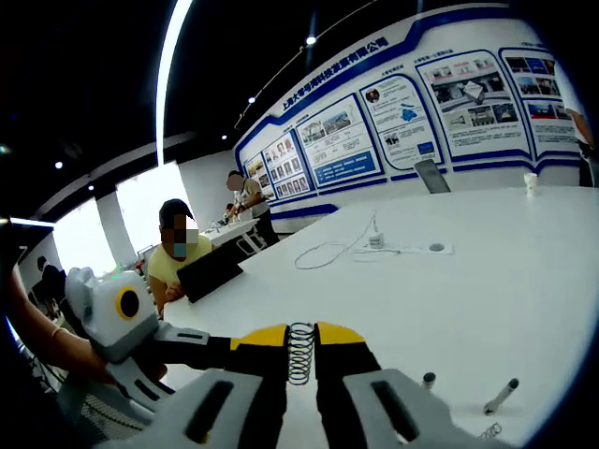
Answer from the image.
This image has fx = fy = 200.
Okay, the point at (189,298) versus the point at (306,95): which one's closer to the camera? The point at (189,298)
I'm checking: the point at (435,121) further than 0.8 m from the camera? Yes
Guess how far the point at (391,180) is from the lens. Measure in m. 2.11 m
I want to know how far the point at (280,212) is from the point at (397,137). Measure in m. 2.90 m
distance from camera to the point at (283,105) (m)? 2.76 m
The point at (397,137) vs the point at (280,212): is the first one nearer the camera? Yes
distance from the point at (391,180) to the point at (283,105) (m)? 2.13 m
